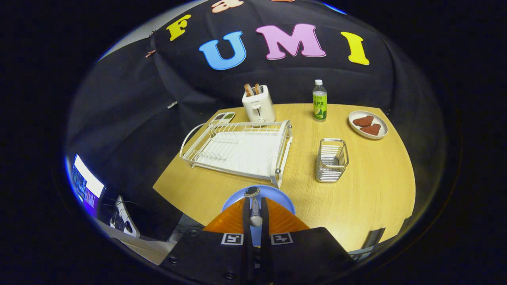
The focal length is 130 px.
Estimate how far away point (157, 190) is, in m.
0.484
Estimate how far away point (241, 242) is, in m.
0.056
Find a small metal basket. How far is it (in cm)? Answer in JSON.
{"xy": [332, 160], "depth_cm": 36.4}
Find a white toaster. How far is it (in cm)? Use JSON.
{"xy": [258, 105], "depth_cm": 53.2}
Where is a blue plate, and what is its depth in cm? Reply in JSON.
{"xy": [279, 196], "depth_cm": 33.6}
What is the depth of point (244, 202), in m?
0.123
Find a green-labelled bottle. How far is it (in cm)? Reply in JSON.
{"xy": [319, 101], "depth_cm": 46.3}
